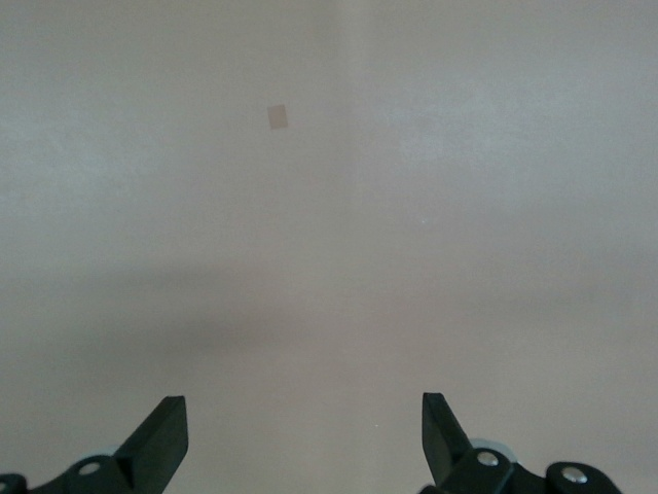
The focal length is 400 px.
How far does the spot at <448, 260> lie from the point of view of this shot in m? Return JSON. Answer: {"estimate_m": 0.571}
How far is the spot at <314, 433> located from the spot at <358, 415> in m? Return JSON. Answer: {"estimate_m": 0.074}
How much distance separates the camera from the spot at <314, 433> in m? Return JSON. Answer: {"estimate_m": 0.609}
Which of the spot at <22, 199> and the spot at <576, 470> is the camera farther from? Return JSON. Answer: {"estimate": "spot at <22, 199>"}
How far into the scene is the spot at <358, 415>, counting from the camera in m? Return JSON. Answer: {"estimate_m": 0.606}
